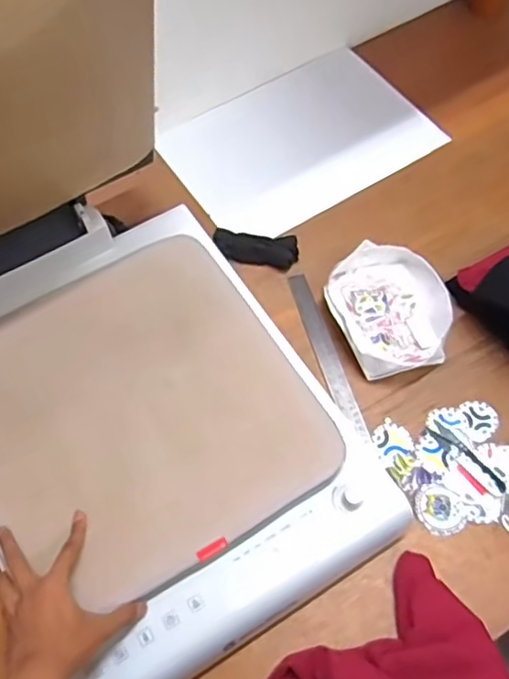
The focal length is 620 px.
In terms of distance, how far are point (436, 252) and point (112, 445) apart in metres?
0.61

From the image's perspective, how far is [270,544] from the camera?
0.68m

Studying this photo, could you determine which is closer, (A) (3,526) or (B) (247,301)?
(A) (3,526)

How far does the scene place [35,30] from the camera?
56.9 cm

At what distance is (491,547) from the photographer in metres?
0.74

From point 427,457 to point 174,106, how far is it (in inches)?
30.89

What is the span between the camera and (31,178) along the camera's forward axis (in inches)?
29.04

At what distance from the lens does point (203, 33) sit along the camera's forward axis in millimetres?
1118

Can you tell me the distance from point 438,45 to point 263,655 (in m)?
1.14

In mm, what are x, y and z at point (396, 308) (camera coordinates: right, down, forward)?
(207, -44, 907)

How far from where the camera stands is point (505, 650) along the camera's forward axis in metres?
1.38

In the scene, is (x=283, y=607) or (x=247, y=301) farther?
(x=247, y=301)

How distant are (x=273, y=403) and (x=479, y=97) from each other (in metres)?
0.75

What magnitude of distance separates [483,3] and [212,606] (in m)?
1.15

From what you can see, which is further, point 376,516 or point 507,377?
point 507,377

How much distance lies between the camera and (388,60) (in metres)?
1.26

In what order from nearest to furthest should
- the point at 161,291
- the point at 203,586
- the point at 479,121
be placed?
the point at 203,586
the point at 161,291
the point at 479,121

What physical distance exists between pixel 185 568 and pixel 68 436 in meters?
0.20

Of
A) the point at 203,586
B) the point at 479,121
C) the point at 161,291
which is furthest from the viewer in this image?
the point at 479,121

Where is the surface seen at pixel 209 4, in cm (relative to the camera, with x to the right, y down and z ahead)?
(-7.8, -57.3, 109.8)

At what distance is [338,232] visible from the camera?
3.430 feet

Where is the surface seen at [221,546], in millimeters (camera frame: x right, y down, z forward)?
(-36, 222, 654)

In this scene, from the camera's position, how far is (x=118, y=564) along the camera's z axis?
656mm
